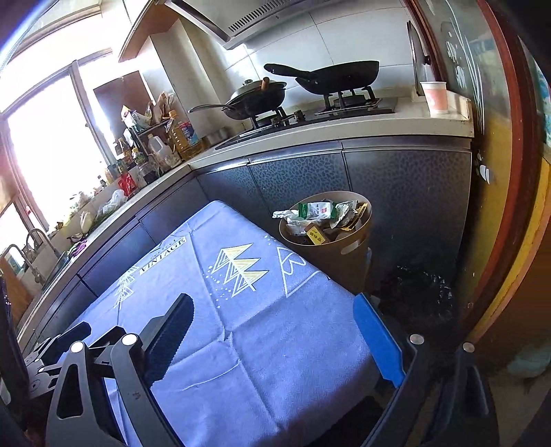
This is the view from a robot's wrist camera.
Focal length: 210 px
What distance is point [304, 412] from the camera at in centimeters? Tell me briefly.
Approximately 16.3 centimetres.
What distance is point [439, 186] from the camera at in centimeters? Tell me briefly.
Approximately 40.5 centimetres.
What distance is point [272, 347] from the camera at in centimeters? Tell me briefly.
Approximately 23.7 centimetres.
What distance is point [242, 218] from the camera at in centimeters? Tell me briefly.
Approximately 49.1 centimetres.
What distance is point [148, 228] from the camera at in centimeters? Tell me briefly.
Approximately 84.2 centimetres.
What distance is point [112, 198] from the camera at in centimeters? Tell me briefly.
Approximately 98.2 centimetres.
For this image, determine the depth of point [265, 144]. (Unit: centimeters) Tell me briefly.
Approximately 63.4 centimetres.
